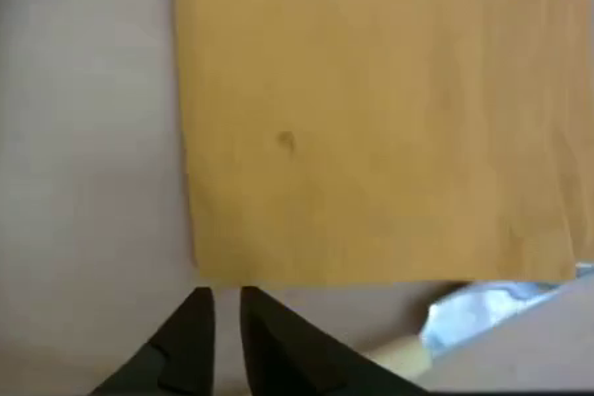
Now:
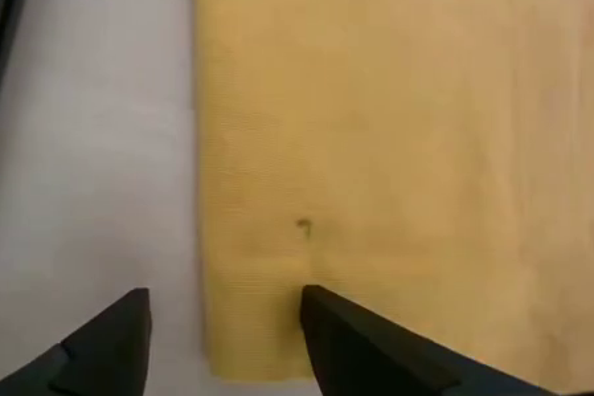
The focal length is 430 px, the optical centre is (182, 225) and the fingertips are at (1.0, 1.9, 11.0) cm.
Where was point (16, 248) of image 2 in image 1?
[6, 173]
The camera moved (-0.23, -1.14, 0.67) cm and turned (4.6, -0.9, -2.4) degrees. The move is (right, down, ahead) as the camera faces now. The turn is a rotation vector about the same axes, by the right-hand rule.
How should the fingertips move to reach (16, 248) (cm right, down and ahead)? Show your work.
In image 1: (6, 173)
Lens distortion: small
Corrected for the turn = (6, 173) rotated by (-4.6, 0.9, 2.4) degrees = (17, 201)
Parallax in y = 201 − 248 = -47 px
Pixels from centre = 201 − 225 = -24 px
Depth = (focal length × move down − pixels from centre × move ahead) ÷ parallax = (430 × (-1.14) − (-24) × 0.67) ÷ (-47) = (-490.2 − (-16.08)) ÷ (-47) = -474.12 ÷ (-47) = 10.1 cm
Right of the camera = (x − centre x) × depth ÷ focal length = (16 − 182) × 10.1 ÷ 430 = -3.9 cm
Down from the camera = (y − centre y) × depth ÷ focal length = (248 − 225) × 10.1 ÷ 430 = 0.5 cm
From the fingertips = (right, down, depth) − fingertips = (-3.9, 0.5, 10.1) − (1.0, 1.9, 11.0) = (-4.9, -1.4, -0.9) cm
Between the fingers? maybe
